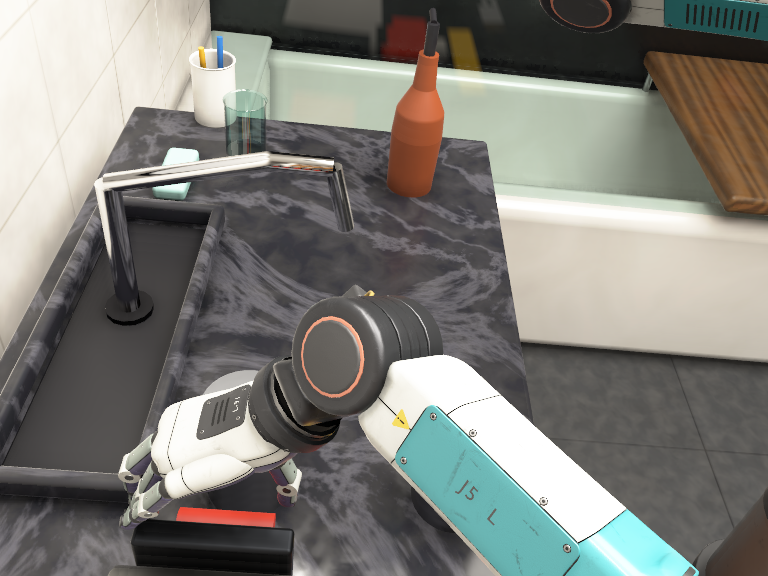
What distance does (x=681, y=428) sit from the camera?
2.037 metres

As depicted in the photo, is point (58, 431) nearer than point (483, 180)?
Yes

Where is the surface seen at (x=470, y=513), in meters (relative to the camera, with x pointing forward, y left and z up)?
(0.376, -0.044, -0.116)

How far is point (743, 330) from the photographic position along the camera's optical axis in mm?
2129

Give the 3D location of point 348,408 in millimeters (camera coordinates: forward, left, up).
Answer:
(417, 20, -69)

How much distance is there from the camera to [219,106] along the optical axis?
1271mm

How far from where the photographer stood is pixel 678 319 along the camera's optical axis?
6.896ft

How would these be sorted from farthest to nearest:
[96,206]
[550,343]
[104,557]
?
[550,343]
[96,206]
[104,557]

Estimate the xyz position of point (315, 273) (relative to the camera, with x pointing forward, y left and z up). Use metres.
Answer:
(1.046, 0.098, 0.021)

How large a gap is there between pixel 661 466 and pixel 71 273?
1585 mm

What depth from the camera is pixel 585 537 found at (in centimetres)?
34.4

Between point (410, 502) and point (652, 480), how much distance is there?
4.330 ft

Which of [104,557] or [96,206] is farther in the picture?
[96,206]

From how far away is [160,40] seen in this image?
1.762 m

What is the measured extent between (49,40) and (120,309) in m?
0.488

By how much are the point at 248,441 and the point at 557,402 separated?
1.697 meters

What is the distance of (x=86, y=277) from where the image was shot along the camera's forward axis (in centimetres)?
99.1

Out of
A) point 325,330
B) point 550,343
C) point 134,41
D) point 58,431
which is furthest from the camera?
point 550,343

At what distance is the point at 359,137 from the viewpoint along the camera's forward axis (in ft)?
4.357

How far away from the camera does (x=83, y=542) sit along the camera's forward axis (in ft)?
2.362

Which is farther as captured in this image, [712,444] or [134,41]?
[712,444]

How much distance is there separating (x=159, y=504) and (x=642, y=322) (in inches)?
72.65

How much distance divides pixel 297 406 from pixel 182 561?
0.660 ft
